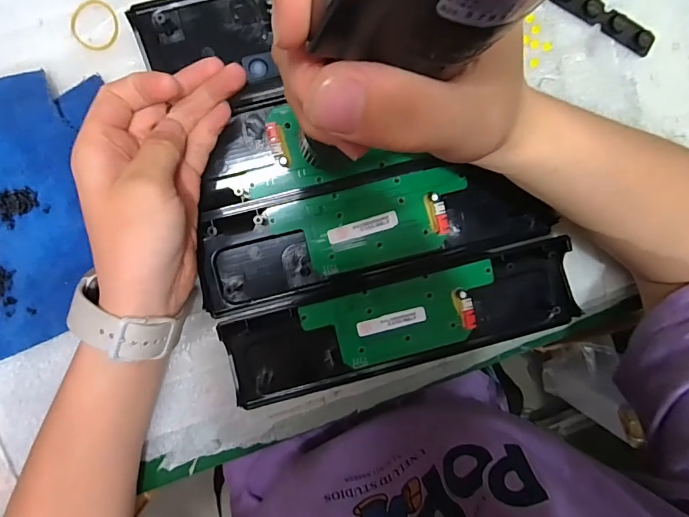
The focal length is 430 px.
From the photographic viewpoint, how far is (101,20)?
0.273 m

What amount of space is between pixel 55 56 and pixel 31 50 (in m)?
0.014

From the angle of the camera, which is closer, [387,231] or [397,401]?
[387,231]

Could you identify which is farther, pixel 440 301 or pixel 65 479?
pixel 440 301

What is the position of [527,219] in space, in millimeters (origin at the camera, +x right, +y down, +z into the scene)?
(132, -28, 317)

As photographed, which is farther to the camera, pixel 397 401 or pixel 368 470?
pixel 397 401

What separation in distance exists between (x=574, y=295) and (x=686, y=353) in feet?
0.261

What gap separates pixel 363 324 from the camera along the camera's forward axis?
300mm

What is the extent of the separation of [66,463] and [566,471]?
0.281 metres

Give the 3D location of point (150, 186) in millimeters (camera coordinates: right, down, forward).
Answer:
(-92, -34, 201)

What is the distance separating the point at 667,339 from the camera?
0.865ft

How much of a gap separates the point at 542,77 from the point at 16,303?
1.288 feet

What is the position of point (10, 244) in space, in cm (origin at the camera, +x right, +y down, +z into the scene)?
(-22.0, -0.9, 27.4)

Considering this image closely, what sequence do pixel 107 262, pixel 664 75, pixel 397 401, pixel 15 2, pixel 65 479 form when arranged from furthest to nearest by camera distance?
pixel 397 401 > pixel 664 75 > pixel 15 2 > pixel 65 479 > pixel 107 262

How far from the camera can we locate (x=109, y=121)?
21.3 centimetres

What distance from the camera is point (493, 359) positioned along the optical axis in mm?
335

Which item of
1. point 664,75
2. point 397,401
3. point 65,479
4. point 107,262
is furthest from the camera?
point 397,401

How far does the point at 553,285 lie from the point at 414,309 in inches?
4.22

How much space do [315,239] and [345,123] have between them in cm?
18.7

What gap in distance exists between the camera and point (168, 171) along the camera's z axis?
0.213 metres

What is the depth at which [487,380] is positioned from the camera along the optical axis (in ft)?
1.516

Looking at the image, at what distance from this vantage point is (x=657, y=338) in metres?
0.272

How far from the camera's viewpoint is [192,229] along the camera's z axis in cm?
24.6
